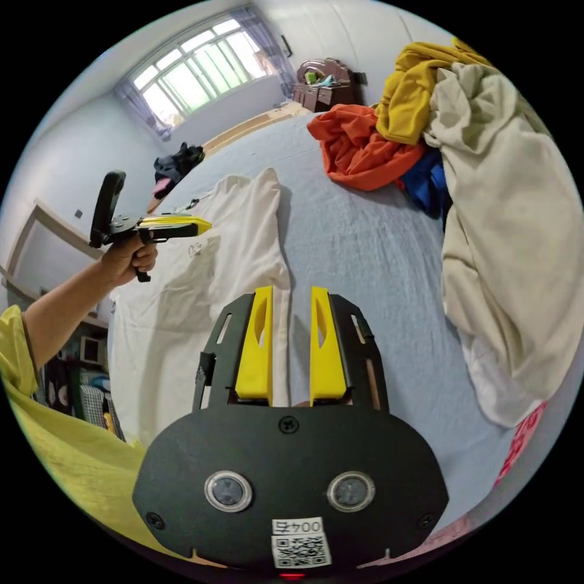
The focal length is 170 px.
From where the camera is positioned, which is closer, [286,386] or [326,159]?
[286,386]

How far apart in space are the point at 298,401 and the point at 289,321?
4.36 inches

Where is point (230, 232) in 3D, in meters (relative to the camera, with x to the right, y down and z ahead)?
(-0.131, -0.135, 0.329)

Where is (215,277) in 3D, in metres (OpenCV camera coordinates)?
(-0.147, -0.037, 0.302)

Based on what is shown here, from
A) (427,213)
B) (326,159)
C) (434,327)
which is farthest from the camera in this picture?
(326,159)

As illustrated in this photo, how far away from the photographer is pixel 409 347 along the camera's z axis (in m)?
0.18

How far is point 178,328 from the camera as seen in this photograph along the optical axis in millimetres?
298

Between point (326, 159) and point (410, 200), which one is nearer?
point (410, 200)

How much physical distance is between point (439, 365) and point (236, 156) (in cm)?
84.5

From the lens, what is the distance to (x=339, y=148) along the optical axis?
0.896ft

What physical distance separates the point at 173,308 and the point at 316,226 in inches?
13.52

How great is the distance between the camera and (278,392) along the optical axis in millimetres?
203

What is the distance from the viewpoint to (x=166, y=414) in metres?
0.24

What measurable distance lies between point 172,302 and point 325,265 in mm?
339

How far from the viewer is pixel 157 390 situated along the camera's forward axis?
27.0 cm

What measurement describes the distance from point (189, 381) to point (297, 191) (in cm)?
43.2

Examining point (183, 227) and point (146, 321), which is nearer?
point (183, 227)

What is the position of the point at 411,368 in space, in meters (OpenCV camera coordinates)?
(0.146, 0.088, 0.168)

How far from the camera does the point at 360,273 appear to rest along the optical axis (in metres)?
0.23

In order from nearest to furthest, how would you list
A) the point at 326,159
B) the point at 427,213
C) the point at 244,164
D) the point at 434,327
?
1. the point at 434,327
2. the point at 427,213
3. the point at 326,159
4. the point at 244,164

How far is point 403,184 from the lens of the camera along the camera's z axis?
226 millimetres

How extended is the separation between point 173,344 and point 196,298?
0.358 ft

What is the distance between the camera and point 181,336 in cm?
28.9
